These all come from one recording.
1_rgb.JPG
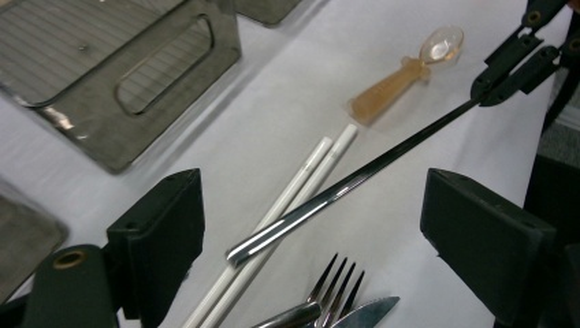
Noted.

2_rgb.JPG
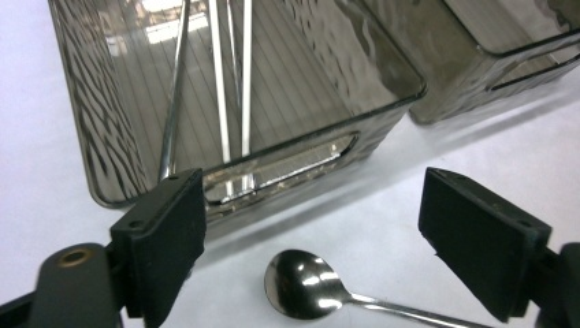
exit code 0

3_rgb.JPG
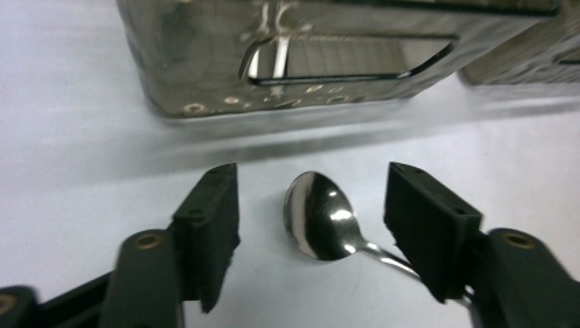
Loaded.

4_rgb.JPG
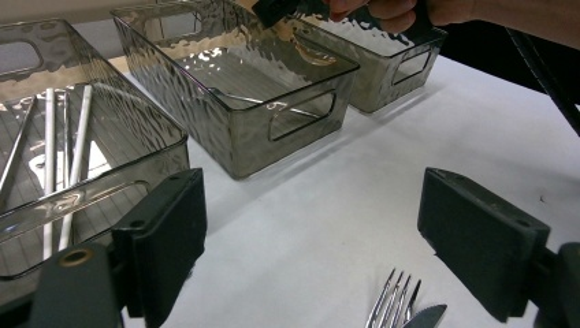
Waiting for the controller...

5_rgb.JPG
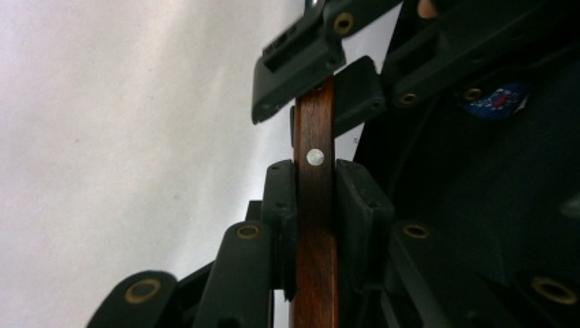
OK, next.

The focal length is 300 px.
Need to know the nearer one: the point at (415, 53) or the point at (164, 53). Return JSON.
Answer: {"result": "point at (415, 53)"}
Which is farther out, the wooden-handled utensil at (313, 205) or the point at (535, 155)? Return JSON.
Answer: {"result": "point at (535, 155)"}
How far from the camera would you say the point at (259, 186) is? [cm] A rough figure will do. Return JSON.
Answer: {"result_cm": 17}
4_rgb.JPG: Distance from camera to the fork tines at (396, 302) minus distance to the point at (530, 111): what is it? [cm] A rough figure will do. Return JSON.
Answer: {"result_cm": -22}
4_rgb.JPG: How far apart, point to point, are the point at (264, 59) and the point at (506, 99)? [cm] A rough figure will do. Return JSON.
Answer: {"result_cm": 37}
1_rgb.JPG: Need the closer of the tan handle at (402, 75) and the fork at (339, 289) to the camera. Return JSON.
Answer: {"result": "fork"}
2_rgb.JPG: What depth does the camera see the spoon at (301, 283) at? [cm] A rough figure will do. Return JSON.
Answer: {"result_cm": 16}
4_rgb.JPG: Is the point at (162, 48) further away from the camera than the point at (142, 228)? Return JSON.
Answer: {"result": true}
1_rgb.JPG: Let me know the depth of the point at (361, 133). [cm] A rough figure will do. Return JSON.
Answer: {"result_cm": 23}
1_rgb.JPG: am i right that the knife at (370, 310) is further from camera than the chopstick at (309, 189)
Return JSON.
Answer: {"result": false}
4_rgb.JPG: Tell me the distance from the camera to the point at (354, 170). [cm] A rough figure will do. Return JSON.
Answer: {"result_cm": 30}
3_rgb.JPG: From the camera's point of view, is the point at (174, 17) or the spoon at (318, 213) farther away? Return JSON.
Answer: {"result": "spoon at (318, 213)"}
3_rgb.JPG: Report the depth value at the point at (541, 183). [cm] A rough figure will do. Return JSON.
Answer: {"result_cm": 20}
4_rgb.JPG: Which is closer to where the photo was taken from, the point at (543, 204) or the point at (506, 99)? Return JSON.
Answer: {"result": "point at (543, 204)"}
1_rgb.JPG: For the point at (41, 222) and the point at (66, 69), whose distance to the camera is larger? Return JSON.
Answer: {"result": "point at (66, 69)"}
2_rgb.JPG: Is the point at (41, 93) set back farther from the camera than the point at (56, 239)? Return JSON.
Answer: {"result": true}
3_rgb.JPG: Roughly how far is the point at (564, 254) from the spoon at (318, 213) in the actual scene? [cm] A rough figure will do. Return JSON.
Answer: {"result_cm": 19}
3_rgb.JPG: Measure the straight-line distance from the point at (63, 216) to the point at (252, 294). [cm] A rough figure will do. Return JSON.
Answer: {"result_cm": 8}
